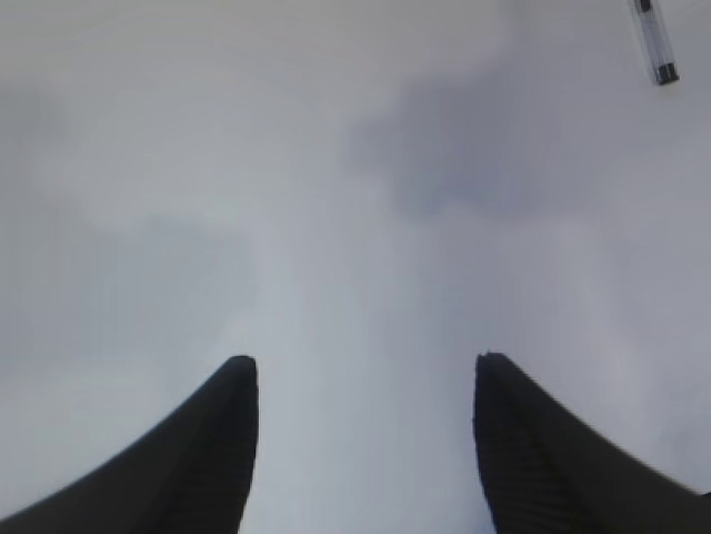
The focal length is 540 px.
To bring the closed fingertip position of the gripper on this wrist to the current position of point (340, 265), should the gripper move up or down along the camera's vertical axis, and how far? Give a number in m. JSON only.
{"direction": "up", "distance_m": 0.023}

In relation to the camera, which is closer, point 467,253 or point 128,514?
point 128,514

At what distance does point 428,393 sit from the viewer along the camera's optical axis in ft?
0.881

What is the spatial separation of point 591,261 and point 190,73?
21.8 cm

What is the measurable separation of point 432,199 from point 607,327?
105mm

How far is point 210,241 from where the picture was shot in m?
0.270

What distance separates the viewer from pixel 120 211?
271 millimetres

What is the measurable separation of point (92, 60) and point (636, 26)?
268mm

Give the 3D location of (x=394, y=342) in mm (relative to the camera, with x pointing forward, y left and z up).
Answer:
(269, -19, -46)

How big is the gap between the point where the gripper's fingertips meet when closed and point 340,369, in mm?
151

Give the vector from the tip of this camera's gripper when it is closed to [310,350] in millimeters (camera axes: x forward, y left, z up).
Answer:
(148, 25, -19)

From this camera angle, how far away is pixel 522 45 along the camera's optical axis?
0.272 meters

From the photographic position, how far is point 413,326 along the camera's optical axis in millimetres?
269

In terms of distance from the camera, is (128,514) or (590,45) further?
(590,45)

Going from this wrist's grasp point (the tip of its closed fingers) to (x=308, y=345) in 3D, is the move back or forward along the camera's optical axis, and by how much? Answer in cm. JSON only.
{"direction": "forward", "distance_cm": 14.9}

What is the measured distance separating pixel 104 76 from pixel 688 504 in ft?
0.944

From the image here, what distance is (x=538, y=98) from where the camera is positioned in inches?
10.67

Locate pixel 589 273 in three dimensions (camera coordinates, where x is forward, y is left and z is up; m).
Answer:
(0.269, -0.114, -0.012)

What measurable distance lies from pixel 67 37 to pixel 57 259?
11.0 cm

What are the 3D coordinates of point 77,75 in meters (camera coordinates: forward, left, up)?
(0.272, 0.138, 0.085)

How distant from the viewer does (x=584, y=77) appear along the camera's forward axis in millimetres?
271

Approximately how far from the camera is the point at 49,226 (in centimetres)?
27.1

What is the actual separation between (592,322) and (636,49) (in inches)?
5.34

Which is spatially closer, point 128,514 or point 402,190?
point 128,514

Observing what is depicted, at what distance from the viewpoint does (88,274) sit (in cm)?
27.0
